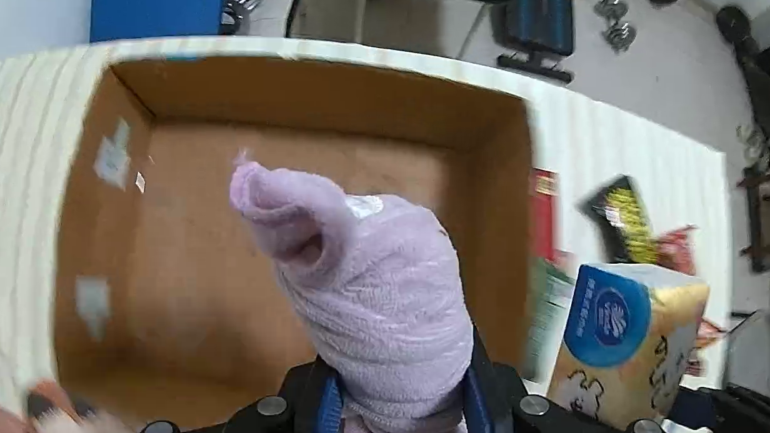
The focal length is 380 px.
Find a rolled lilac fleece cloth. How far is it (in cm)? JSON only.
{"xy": [372, 288], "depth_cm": 8.5}
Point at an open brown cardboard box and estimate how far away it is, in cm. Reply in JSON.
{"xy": [159, 245], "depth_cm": 29.9}
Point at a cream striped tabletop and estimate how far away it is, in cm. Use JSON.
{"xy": [615, 139], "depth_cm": 40.8}
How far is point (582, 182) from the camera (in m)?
0.39
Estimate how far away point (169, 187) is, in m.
0.30
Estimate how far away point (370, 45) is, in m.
1.11
